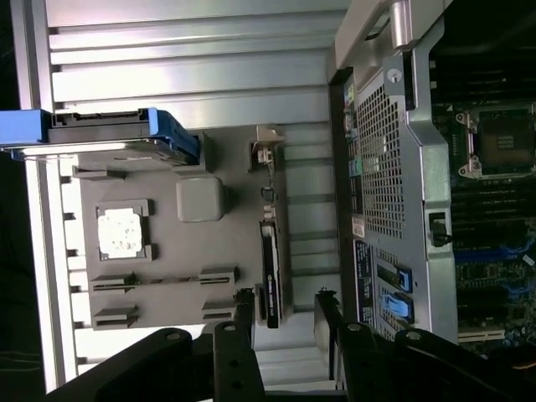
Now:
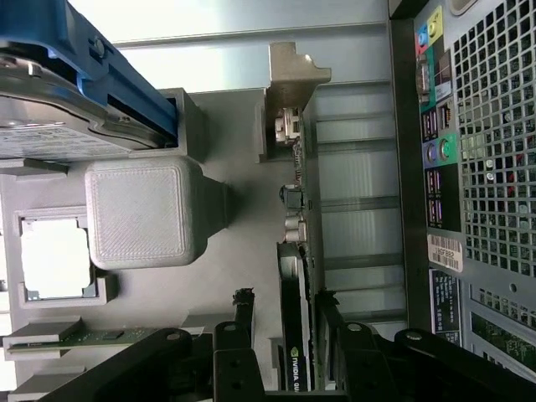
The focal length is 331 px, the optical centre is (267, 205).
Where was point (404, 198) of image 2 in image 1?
[337, 195]
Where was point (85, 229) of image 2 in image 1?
[139, 215]
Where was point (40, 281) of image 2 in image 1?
[109, 247]
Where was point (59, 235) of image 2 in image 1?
[122, 218]
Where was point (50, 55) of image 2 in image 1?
[166, 138]
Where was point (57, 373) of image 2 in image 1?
[117, 307]
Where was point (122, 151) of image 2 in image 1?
[165, 166]
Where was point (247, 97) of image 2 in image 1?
[240, 130]
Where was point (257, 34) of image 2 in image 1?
[247, 90]
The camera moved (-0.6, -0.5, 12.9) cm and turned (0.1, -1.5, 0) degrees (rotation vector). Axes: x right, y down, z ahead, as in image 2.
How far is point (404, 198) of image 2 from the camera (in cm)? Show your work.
Same point in image 1: (337, 195)
Lens distortion: small
Without the rotation = (337, 195) rotated by (-0.1, 1.5, 0) degrees = (346, 196)
Parallax in x = 346 − 404 = -58 px
Pixels from centre = 346 − 267 = 79 px
Depth = (focal length × move right − pixels from centre × move ahead) ÷ parallax = (331 × (-0.6) − 79 × 12.9) ÷ (-58) = (-198.6 − 1019.1) ÷ (-58) = -1217.7 ÷ (-58) = 21.0 cm
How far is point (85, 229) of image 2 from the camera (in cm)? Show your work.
Same point in image 1: (139, 215)
Lens distortion: small
Without the rotation = (139, 215) rotated by (-0.1, 1.5, 0) degrees = (149, 215)
Parallax in x = 149 − 85 = 64 px
Pixels from centre = 149 − 267 = -118 px
Depth = (focal length × move right − pixels from centre × move ahead) ÷ parallax = (331 × (-0.6) − (-118) × 12.9) ÷ 64 = (-198.6 − (-1522.2)) ÷ 64 = 1323.6 ÷ 64 = 20.7 cm
